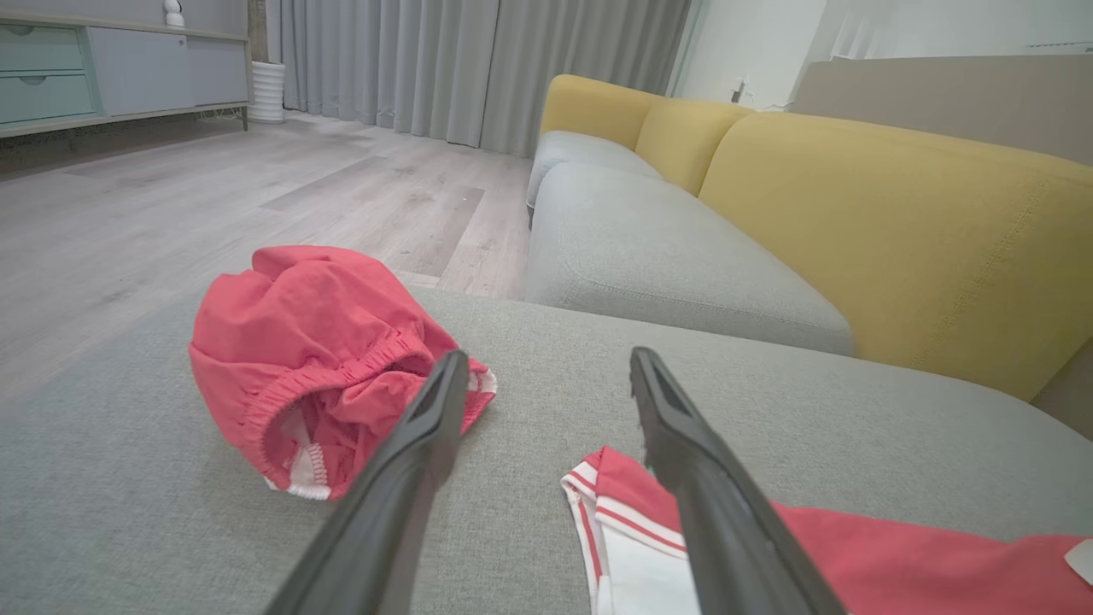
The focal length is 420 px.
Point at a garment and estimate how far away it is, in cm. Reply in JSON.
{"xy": [317, 347], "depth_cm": 22.3}
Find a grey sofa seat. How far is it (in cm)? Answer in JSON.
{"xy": [639, 257], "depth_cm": 72.5}
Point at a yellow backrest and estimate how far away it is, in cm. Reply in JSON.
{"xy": [932, 225], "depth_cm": 66.8}
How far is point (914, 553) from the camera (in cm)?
23.4
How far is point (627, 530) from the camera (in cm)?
21.7
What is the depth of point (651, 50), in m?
3.232
